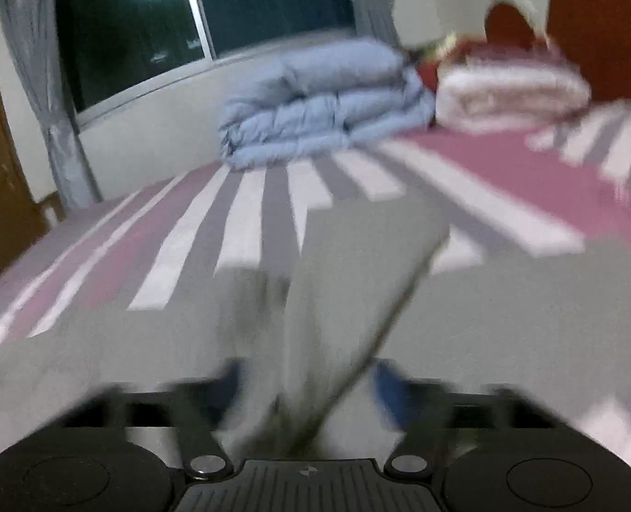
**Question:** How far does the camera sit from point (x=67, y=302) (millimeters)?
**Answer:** It's 380 mm away.

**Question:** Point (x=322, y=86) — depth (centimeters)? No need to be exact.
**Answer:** Roughly 76 cm.

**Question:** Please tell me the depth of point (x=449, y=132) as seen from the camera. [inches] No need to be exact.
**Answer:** Point (x=449, y=132) sits about 29 in away.

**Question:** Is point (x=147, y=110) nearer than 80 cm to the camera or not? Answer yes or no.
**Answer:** no

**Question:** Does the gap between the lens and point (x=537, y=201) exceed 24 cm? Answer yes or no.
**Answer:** yes

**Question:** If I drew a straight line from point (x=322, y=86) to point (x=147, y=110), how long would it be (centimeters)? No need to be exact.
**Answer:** Roughly 117 cm.

